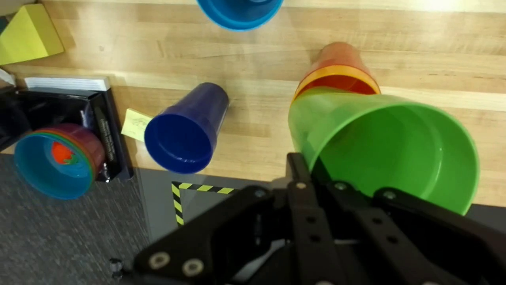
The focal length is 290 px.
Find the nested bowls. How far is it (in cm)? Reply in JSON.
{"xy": [92, 142], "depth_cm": 47.0}
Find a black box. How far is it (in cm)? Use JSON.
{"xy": [59, 107], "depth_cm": 47.6}
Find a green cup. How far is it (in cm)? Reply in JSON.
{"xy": [399, 146], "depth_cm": 21.0}
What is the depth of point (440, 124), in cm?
16.3
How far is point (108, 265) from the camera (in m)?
2.493
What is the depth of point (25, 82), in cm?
50.0
